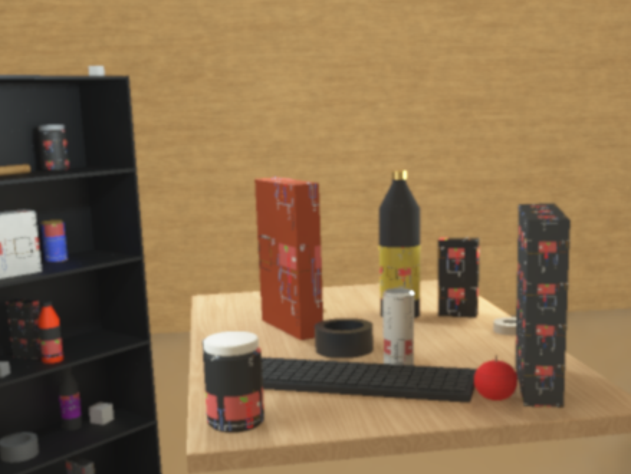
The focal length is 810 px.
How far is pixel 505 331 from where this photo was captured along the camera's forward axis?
157.8 cm

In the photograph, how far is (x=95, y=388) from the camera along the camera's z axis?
2.745m

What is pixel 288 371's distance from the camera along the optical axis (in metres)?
1.349

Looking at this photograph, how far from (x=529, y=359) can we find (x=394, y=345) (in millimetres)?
267

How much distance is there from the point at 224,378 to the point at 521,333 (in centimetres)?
47.2

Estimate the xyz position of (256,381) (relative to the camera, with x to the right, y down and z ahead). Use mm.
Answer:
(-83, 204, 1136)

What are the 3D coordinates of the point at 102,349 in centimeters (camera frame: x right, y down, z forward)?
(-65.9, 34.9, 249.9)

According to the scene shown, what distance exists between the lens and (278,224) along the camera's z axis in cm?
162.5

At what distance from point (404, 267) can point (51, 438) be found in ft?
4.635

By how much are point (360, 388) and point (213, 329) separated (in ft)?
1.696

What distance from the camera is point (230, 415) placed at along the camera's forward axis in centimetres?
112.5

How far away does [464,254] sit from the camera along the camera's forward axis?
1.699 meters

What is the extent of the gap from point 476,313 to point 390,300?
40.2 centimetres

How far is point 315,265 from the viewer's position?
1.582 m

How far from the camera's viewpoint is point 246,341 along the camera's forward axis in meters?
1.134

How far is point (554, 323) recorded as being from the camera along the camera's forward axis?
3.840 ft

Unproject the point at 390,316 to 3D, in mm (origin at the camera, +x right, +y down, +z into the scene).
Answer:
(128, 136, 1378)
